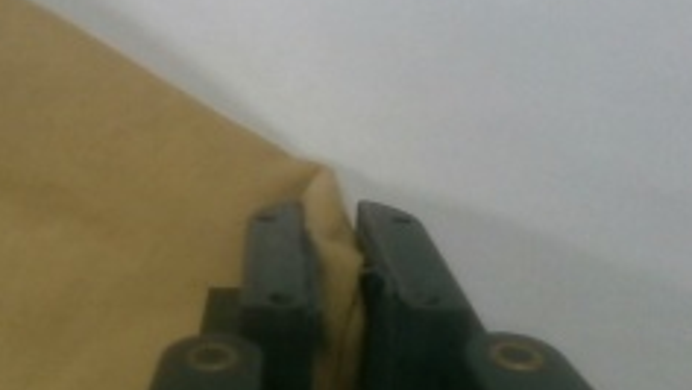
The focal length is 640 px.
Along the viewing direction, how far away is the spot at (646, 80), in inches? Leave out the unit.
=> 5.0
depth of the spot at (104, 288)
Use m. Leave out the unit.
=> 0.113
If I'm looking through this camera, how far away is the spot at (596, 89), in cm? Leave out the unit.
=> 12.8
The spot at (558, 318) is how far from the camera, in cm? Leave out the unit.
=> 11.3
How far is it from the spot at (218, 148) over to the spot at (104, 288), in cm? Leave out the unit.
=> 3.4
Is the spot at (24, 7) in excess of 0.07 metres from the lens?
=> yes
